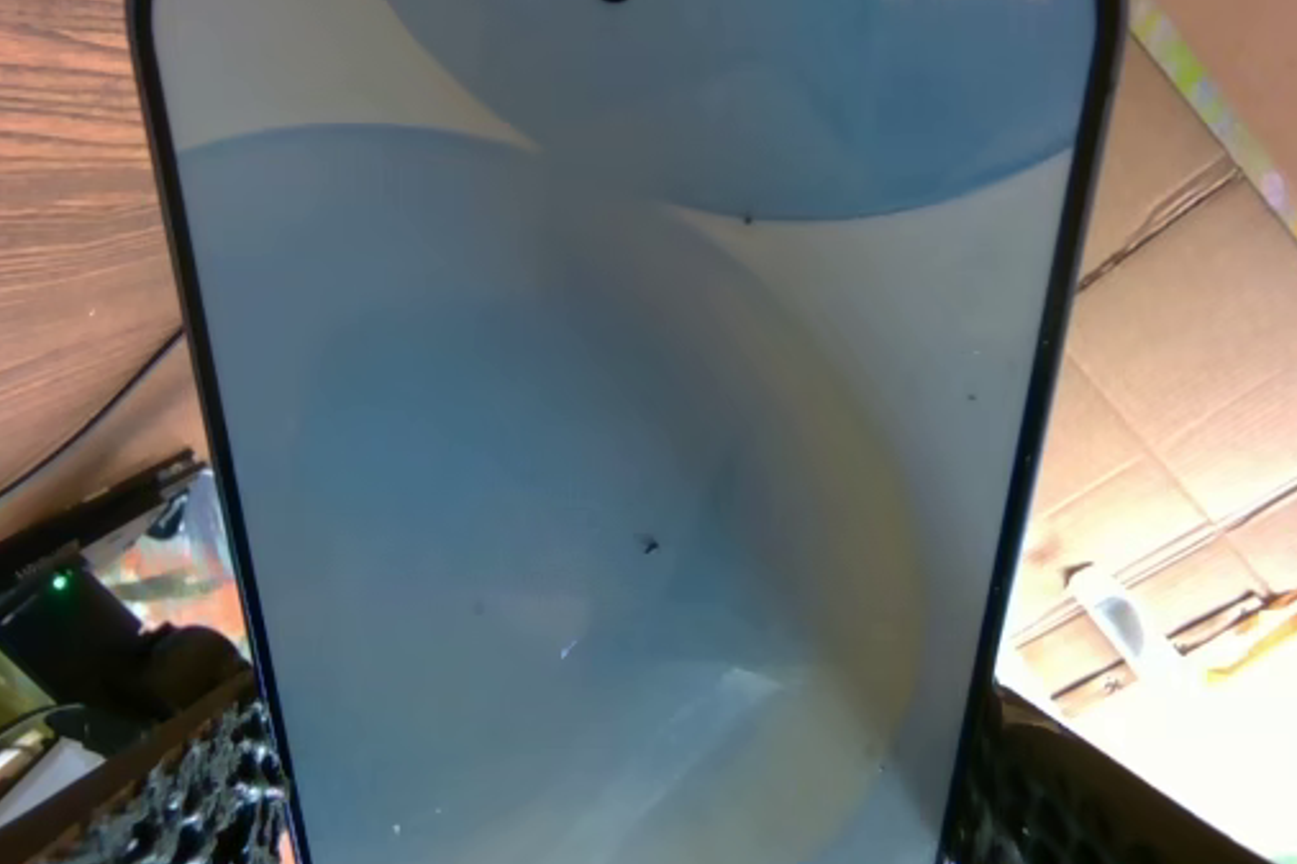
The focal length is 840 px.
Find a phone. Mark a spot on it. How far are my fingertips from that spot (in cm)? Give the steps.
Where the fingertips would meet: pixel (627, 716), depth ≈ 9.5 cm
Phone: pixel (624, 216), depth ≈ 7.0 cm
Ahead = object depth - fingertip depth = 7.0 - 9.5 = -2.5 cm
Right of the fingertips ≈ 0.0 cm
Down from the fingertips ≈ -5.1 cm
Distance = sqrt(ahead^2 + right^2 + down^2) = sqrt((-2.5)^2 + 0.0^2 + (-5.1)^2) = 5.7 cm
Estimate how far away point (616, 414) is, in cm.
7.6
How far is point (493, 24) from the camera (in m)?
0.06
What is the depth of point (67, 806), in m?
0.06
